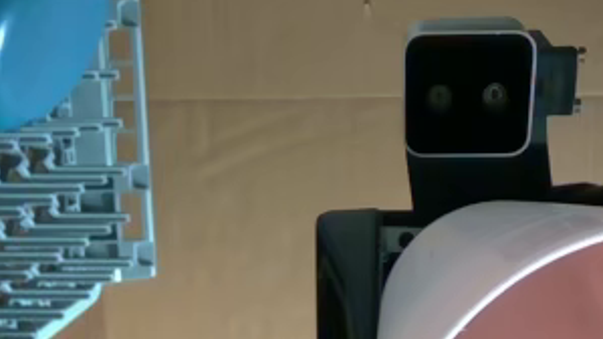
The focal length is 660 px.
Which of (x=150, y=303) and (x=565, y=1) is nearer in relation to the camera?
(x=565, y=1)

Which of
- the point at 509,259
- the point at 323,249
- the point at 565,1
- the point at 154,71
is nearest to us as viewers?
the point at 509,259

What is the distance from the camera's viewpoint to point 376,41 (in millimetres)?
814

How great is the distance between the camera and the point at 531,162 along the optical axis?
212 millimetres

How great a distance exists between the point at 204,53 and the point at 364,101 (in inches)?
8.16

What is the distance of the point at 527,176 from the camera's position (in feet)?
0.703

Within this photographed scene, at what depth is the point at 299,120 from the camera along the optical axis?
0.843 m

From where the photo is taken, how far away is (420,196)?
0.222m

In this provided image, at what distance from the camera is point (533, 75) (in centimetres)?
20.2

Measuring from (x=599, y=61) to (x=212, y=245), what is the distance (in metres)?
0.550

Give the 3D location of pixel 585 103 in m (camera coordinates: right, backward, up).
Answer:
(0.360, -0.794, 0.083)

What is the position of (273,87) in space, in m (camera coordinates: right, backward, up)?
(-0.032, -0.839, 0.102)

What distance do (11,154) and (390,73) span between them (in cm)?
43.1

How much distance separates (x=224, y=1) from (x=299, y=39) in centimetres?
10.2

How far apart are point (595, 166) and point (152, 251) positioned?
1.861 feet

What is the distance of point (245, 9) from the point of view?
0.827 meters

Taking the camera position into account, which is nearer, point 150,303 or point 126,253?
point 126,253

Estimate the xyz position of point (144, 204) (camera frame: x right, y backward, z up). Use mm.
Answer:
(-184, -808, -43)

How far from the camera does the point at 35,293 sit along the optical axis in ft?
2.246

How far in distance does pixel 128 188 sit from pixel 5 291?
18.5 centimetres

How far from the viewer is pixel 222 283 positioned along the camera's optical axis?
2.930 feet

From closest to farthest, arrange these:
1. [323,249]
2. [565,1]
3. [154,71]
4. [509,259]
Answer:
[509,259], [323,249], [565,1], [154,71]
